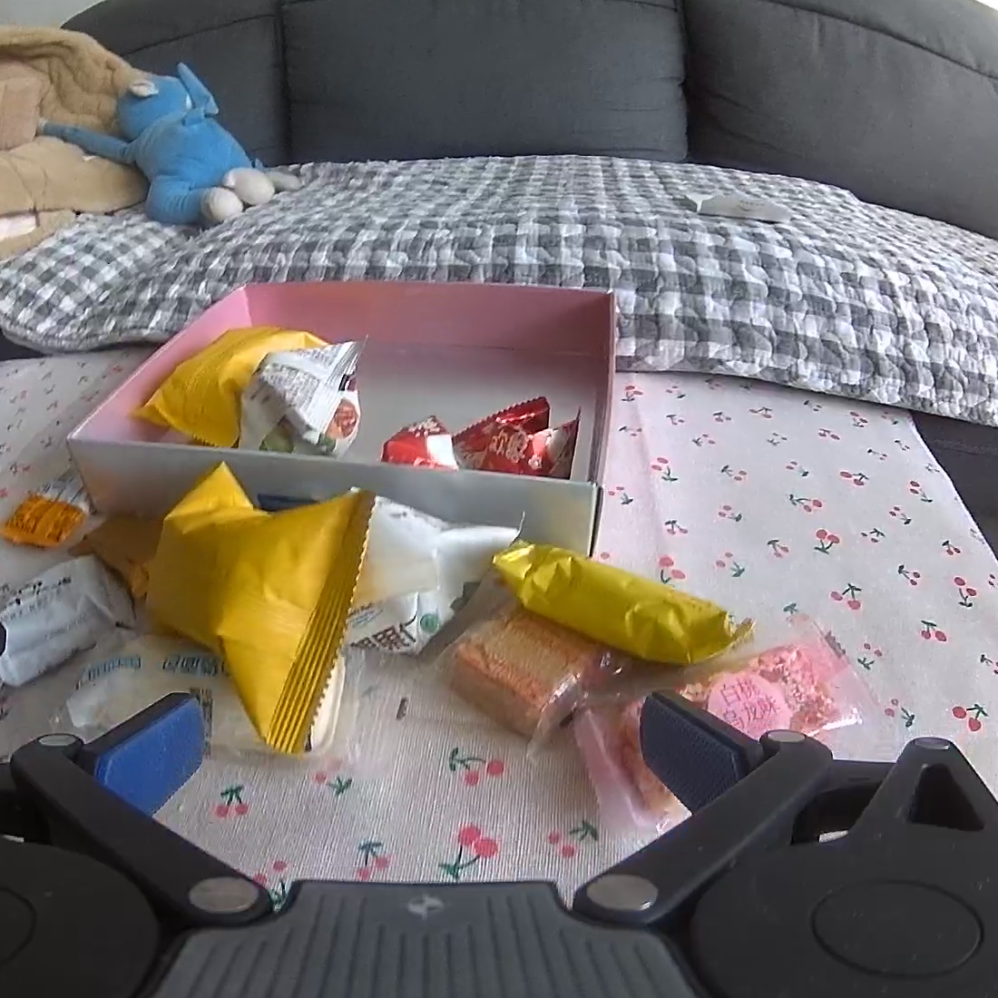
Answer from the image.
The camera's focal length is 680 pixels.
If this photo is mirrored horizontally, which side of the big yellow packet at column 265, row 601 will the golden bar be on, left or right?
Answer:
left
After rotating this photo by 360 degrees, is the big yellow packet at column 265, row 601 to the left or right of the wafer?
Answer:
left
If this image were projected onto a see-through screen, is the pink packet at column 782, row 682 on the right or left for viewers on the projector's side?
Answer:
right
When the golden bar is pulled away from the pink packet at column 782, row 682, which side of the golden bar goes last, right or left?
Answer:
right
